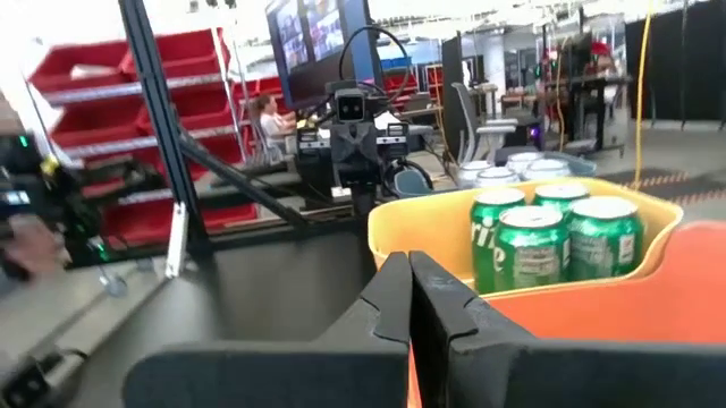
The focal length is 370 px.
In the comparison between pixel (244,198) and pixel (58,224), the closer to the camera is pixel (58,224).
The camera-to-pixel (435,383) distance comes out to 7 cm.
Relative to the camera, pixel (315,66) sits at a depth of 121 cm.
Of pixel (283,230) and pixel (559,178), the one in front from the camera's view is pixel (559,178).
